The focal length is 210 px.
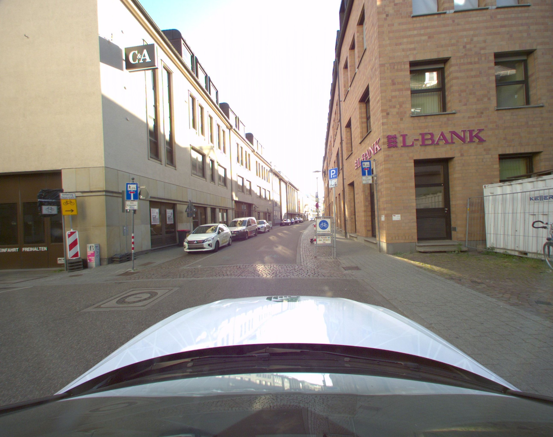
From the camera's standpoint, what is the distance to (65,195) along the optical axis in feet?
26.4

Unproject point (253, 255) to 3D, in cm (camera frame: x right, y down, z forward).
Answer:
(-116, 162, 887)

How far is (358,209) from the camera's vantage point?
37.8ft

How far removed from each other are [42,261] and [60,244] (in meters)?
1.11

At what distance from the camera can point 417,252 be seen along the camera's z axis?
7878 millimetres

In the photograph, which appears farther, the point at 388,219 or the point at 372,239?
the point at 372,239

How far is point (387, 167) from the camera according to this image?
7983 millimetres

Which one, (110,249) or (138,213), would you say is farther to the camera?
(138,213)

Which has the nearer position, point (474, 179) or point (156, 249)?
point (474, 179)

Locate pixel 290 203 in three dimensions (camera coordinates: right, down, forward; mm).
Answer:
(3028, -4195, 63293)

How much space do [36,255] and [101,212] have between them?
3.96 metres

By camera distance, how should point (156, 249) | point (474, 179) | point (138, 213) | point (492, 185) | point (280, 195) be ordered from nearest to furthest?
1. point (492, 185)
2. point (474, 179)
3. point (138, 213)
4. point (156, 249)
5. point (280, 195)

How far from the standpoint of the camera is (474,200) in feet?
25.4

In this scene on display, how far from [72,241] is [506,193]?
596 inches

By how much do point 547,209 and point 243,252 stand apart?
10132 millimetres

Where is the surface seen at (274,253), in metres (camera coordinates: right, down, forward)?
(-0.27, 1.60, 9.27)

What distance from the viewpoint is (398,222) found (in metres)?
7.97

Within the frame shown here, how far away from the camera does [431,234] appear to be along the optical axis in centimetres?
825

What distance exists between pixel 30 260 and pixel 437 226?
17276mm

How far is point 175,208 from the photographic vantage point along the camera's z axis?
1330 cm

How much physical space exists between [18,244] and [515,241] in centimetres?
2188

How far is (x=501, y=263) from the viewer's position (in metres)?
5.73

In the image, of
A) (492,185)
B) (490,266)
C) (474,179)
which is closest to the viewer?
(490,266)
